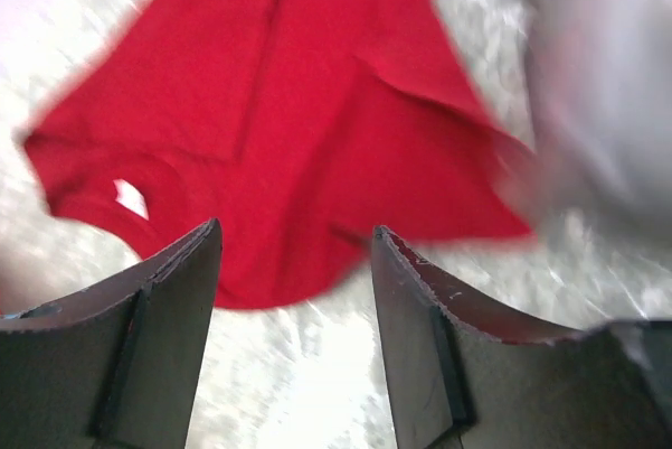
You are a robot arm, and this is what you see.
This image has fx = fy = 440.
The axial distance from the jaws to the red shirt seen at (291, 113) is 19.8 centimeters.
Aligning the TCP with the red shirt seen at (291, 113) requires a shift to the left.
